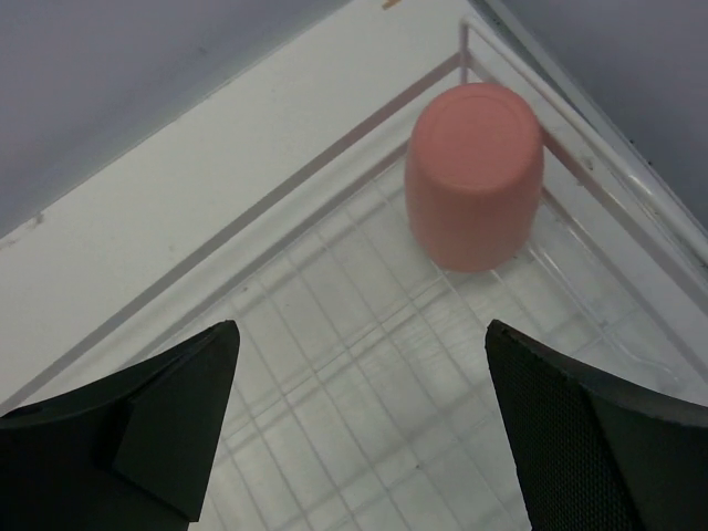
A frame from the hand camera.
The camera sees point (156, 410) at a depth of 9.3 cm.
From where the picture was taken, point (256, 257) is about 36.2 cm away.
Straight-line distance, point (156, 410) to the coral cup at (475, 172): 14.4 cm.
